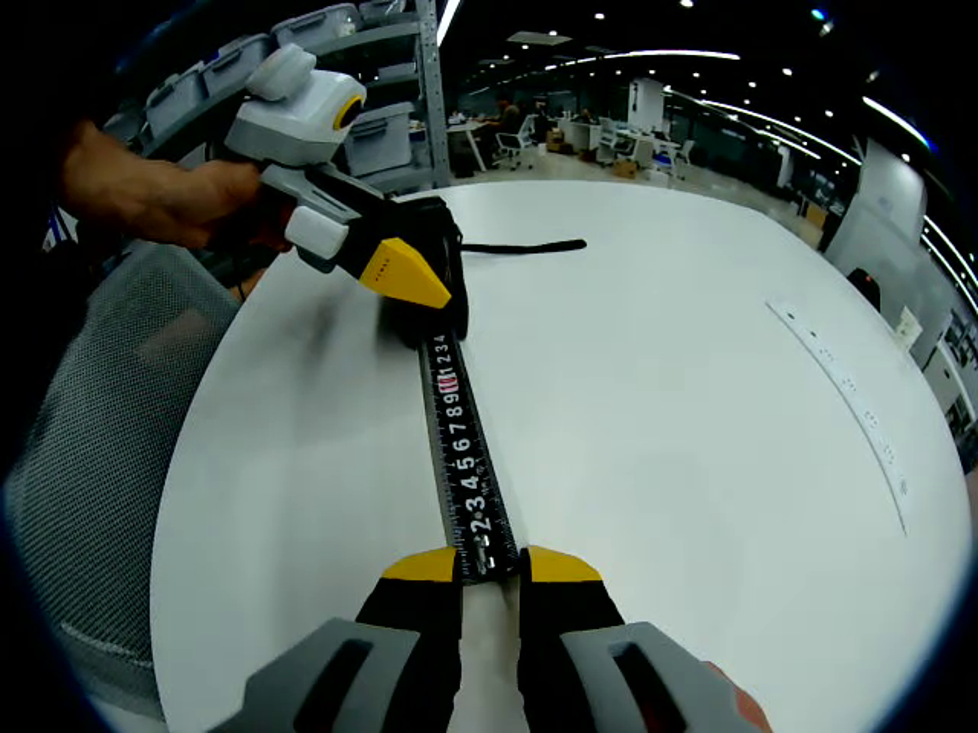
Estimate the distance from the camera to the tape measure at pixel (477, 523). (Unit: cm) 11.7
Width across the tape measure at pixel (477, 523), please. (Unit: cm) 2.5
